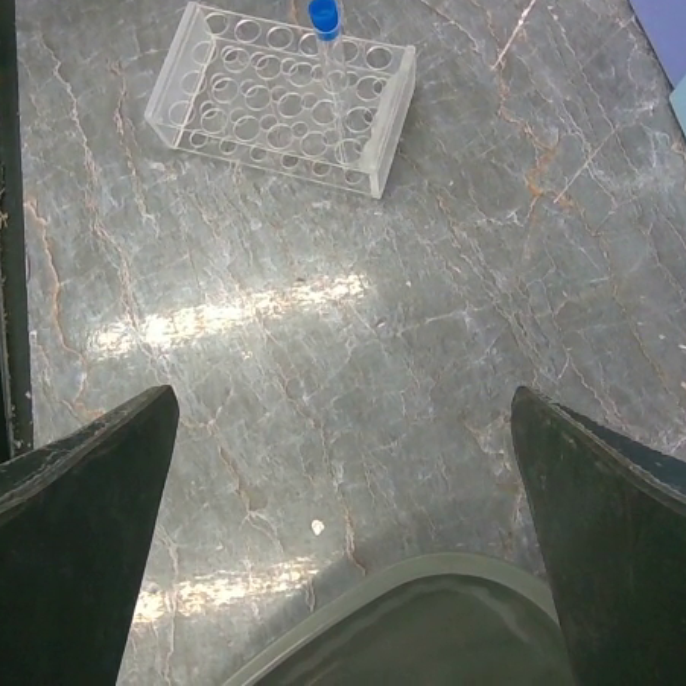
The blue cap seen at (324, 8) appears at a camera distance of 264 millimeters.
